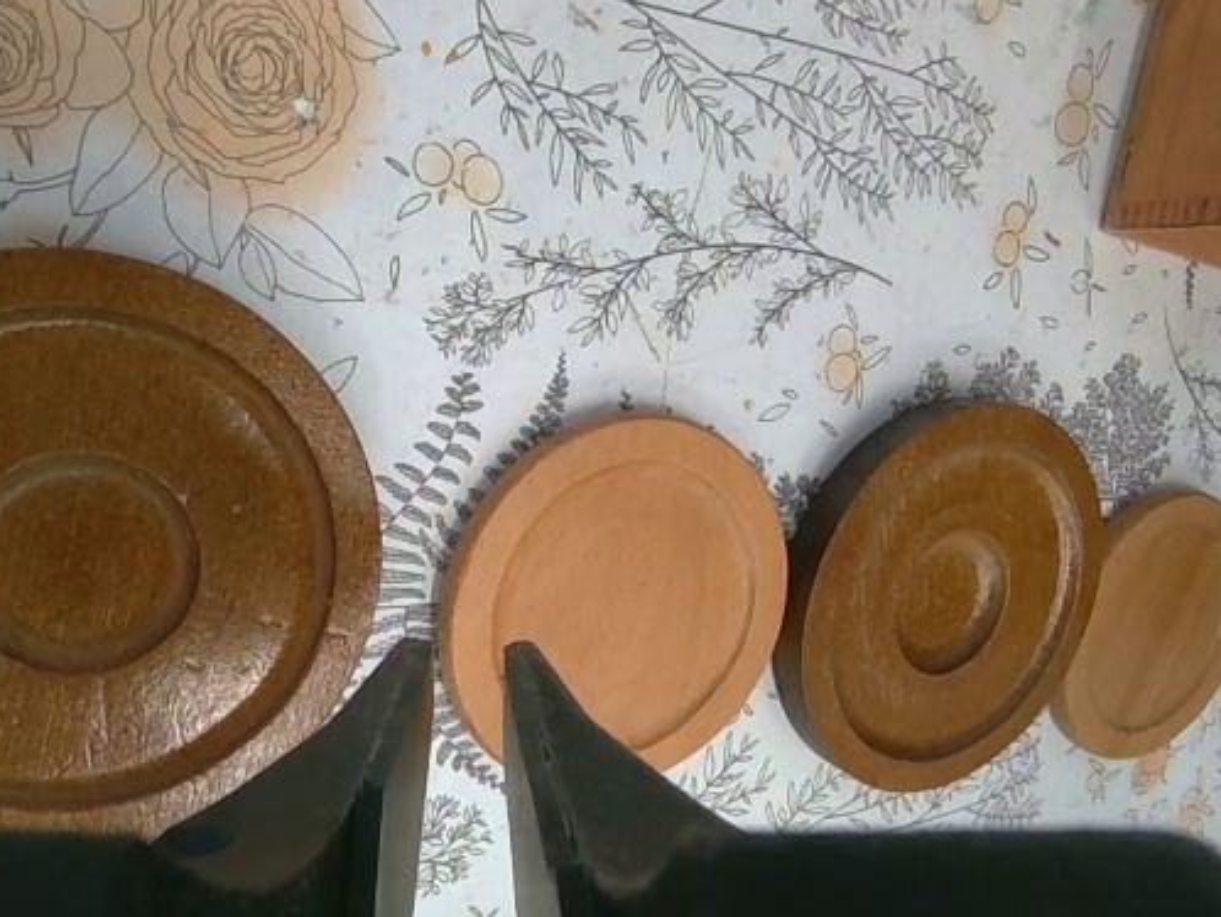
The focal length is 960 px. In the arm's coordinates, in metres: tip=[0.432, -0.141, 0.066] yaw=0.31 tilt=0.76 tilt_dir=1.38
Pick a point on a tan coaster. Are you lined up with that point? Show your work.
Tan coaster: at (623, 550)
Spot straight below the gripper: (376, 590)
Offset right in the picture ≈ 0.059 m
Offset up in the picture ≈ 0.002 m
Picture right, in the arm's axes = (cos(yaw), sin(yaw)) = (cos(0.31), sin(0.31)) = (0.952, 0.305)
Picture up, in the arm's axes = (-sin(yaw), cos(yaw)) = (-0.305, 0.952)
Move = offset right × picture right + offset up × picture up = 0.059 × (0.952, 0.305) + 0.002 × (-0.305, 0.952) = (0.056, 0.020) m
Target = tip + move = (0.432, -0.141) + (0.056, 0.020) = (0.488, -0.121) m
Distance to move = √(0.056² + 0.020²) = 0.059 m
Lined up (within 0.02 m)? 0.059 ≥ 0.02, so no
